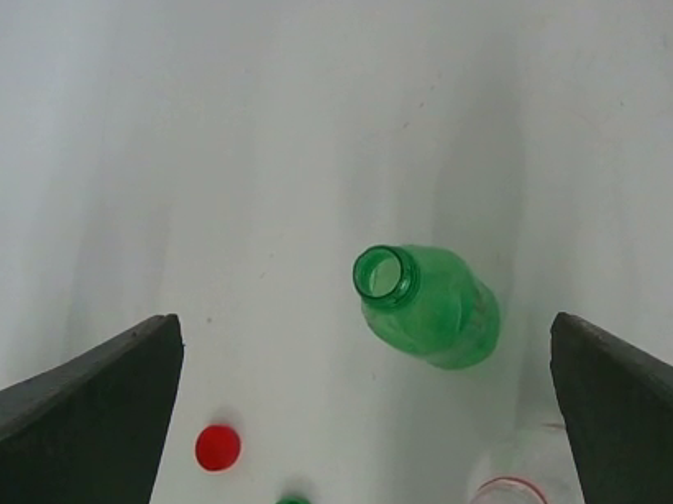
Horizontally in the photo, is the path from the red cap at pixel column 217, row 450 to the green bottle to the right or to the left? right
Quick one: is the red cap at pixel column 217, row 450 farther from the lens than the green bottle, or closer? farther
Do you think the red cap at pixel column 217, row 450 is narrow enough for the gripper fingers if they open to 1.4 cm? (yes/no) no
